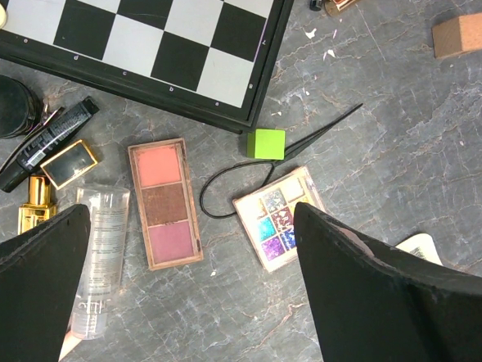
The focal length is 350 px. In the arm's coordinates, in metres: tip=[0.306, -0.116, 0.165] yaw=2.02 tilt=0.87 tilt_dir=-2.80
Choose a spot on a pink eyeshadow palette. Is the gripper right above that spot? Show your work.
Pink eyeshadow palette: pixel (159, 157)
Where the gripper would land: (170, 186)
Gap right in the picture ≈ -0.010 m
Gap up in the picture ≈ 0.024 m
Picture right, in the arm's axes = (cos(yaw), sin(yaw)) = (cos(2.02), sin(2.02)) = (-0.434, 0.901)
Picture up, in the arm's axes = (-sin(yaw), cos(yaw)) = (-0.901, -0.434)
Move = gap right × picture right + gap up × picture up = -0.010 × (-0.434, 0.901) + 0.024 × (-0.901, -0.434) = (-0.017, -0.019) m
New position = tip + move = (0.306, -0.116) + (-0.017, -0.019) = (0.289, -0.135) m
Length of the move = √((-0.017)² + (-0.019)²) = 0.025 m
Lined up (within 0.02 m)? 0.025 ≥ 0.02, so no
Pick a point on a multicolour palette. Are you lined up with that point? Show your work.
Multicolour palette: pixel (264, 208)
Where the gripper would land: (170, 186)
Gap right in the picture ≈ 0.082 m
Gap up in the picture ≈ -0.022 m
Picture right, in the arm's axes = (cos(yaw), sin(yaw)) = (cos(2.02), sin(2.02)) = (-0.434, 0.901)
Picture up, in the arm's axes = (-sin(yaw), cos(yaw)) = (-0.901, -0.434)
Move = gap right × picture right + gap up × picture up = 0.082 × (-0.434, 0.901) + (-0.022) × (-0.901, -0.434) = (-0.016, 0.083) m
New position = tip + move = (0.306, -0.116) + (-0.016, 0.083) = (0.290, -0.033) m
Length of the move = √((-0.016)² + 0.083²) = 0.085 m
Lined up (within 0.02 m)? 0.085 ≥ 0.02, so no
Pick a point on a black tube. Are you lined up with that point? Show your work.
Black tube: pixel (50, 140)
Where the gripper would land: (170, 186)
Gap right in the picture ≈ -0.092 m
Gap up in the picture ≈ 0.038 m
Picture right, in the arm's axes = (cos(yaw), sin(yaw)) = (cos(2.02), sin(2.02)) = (-0.434, 0.901)
Picture up, in the arm's axes = (-sin(yaw), cos(yaw)) = (-0.901, -0.434)
Move = gap right × picture right + gap up × picture up = -0.092 × (-0.434, 0.901) + 0.038 × (-0.901, -0.434) = (0.006, -0.099) m
New position = tip + move = (0.306, -0.116) + (0.006, -0.099) = (0.312, -0.215) m
Length of the move = √(0.006² + (-0.099)²) = 0.099 m
Lined up (within 0.02 m)? 0.099 ≥ 0.02, so no
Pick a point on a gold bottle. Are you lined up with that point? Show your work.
Gold bottle: pixel (38, 210)
Where the gripper would land: (170, 186)
Gap right in the picture ≈ -0.103 m
Gap up in the picture ≈ -0.016 m
Picture right, in the arm's axes = (cos(yaw), sin(yaw)) = (cos(2.02), sin(2.02)) = (-0.434, 0.901)
Picture up, in the arm's axes = (-sin(yaw), cos(yaw)) = (-0.901, -0.434)
Move = gap right × picture right + gap up × picture up = -0.103 × (-0.434, 0.901) + (-0.016) × (-0.901, -0.434) = (0.059, -0.086) m
New position = tip + move = (0.306, -0.116) + (0.059, -0.086) = (0.365, -0.202) m
Length of the move = √(0.059² + (-0.086)²) = 0.104 m
Lined up (within 0.02 m)? 0.104 ≥ 0.02, so no
